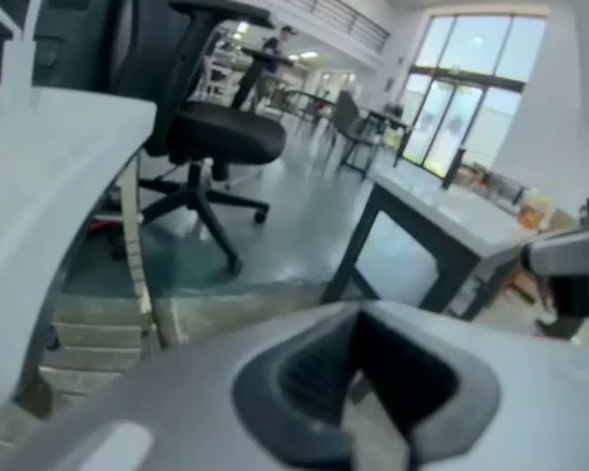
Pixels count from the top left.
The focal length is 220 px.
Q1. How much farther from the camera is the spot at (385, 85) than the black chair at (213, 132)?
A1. ~14.0ft

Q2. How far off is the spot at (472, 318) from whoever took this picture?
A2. ~2.8ft

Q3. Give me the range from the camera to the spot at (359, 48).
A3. ~14.8ft

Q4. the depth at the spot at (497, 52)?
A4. ~7.6ft

